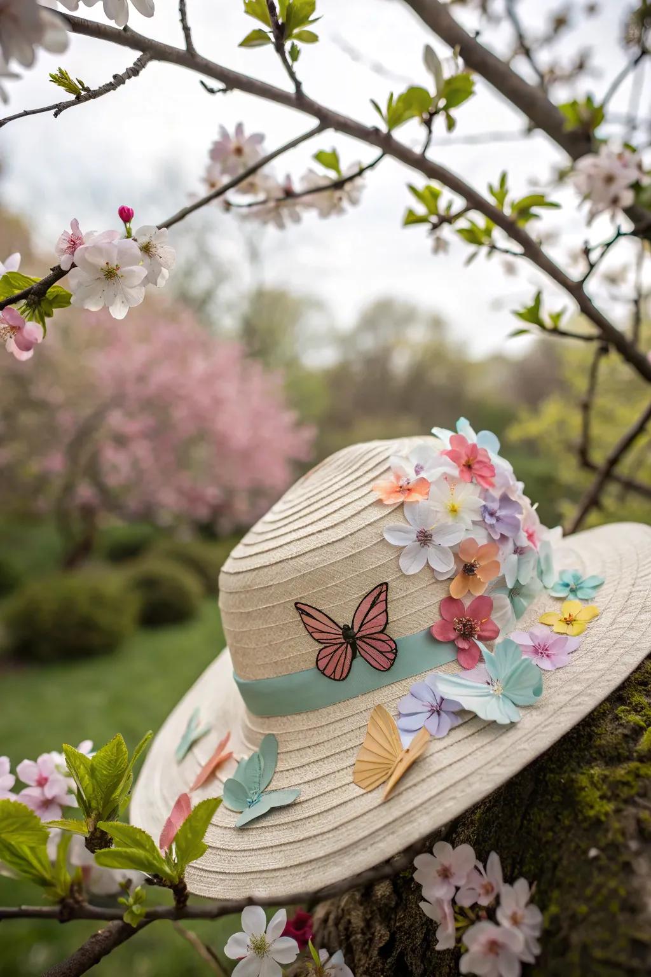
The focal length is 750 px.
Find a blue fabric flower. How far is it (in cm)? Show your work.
Pixel: (496, 684)
Edges: (442, 694), (540, 674)
Span in the image = sqrt((540 - 442)^2 + (694 - 674)^2) = 100 px
Physical span ≈ 5.1 cm
Distance from the camera = focal length * physical span / span in the image = 750 * 5.1 / 100 = 38.2 cm
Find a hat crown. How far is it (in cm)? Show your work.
Pixel: (321, 563)
Edges: (233, 666), (432, 437)
Span in the image = sqrt((432 - 233)^2 + (666 - 437)^2) = 303 px
Physical span ≈ 17.8 cm
Distance from the camera = focal length * physical span / span in the image = 750 * 17.8 / 303 = 44.1 cm
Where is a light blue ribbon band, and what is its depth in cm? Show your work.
Pixel: (350, 687)
Edges: (245, 703), (456, 648)
Span in the image = sqrt((456 - 245)^2 + (703 - 648)^2) = 218 px
Physical span ≈ 12.5 cm
Distance from the camera = focal length * physical span / span in the image = 750 * 12.5 / 218 = 43.0 cm
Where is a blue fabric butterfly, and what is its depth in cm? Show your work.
Pixel: (255, 785)
Edges: (240, 827), (274, 736)
Span in the image = sqrt((274 - 240)^2 + (827 - 736)^2) = 97 px
Physical span ≈ 5.5 cm
Distance from the camera = focal length * physical span / span in the image = 750 * 5.5 / 97 = 42.5 cm
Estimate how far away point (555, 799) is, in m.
0.376
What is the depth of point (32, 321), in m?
0.387
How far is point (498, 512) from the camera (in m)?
0.443
